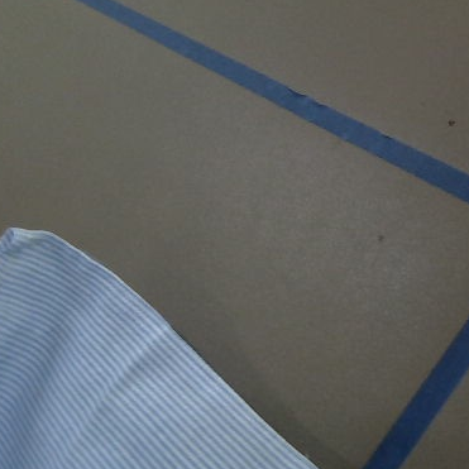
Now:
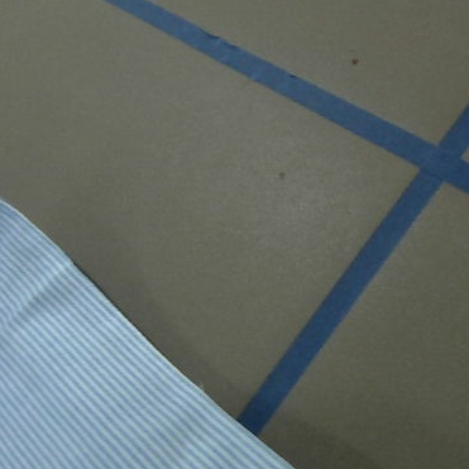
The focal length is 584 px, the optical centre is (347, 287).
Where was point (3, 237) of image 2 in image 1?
[98, 299]
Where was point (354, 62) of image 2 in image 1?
[451, 123]
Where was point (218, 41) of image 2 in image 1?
[305, 100]
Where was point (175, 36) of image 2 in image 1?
[260, 94]
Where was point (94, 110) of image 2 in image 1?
[181, 168]
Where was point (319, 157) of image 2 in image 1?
[418, 220]
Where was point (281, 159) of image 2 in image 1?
[379, 222]
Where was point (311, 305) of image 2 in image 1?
[420, 374]
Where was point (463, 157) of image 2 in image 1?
out of view
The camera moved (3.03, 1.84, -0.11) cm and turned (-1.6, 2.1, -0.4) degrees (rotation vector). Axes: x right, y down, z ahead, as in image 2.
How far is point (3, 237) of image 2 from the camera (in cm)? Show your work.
In image 1: (98, 299)
Lens distortion: small
With the camera's turn undone = (98, 299) rotated by (1.6, -2.1, 0.4) degrees = (72, 281)
Parallax in x = 72 − 3 = 69 px
Pixels from centre = 72 − 347 = -275 px
Depth = (focal length × move right − pixels from centre × move ahead) ÷ parallax = (584 × 3.03 − (-275) × (-0.11)) ÷ 69 = (1769.52 − 30.25) ÷ 69 = 1739.27 ÷ 69 = 25.2 cm
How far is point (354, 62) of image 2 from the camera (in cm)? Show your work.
In image 1: (451, 123)
Lens distortion: small
With the camera's turn undone = (451, 123) rotated by (1.6, -2.1, 0.4) degrees = (431, 107)
Parallax in x = 431 − 354 = 77 px
Pixels from centre = 431 − 347 = 84 px
Depth = (focal length × move right − pixels from centre × move ahead) ÷ parallax = (584 × 3.03 − 84 × (-0.11)) ÷ 77 = (1769.52 − (-9.24)) ÷ 77 = 1778.76 ÷ 77 = 23.1 cm
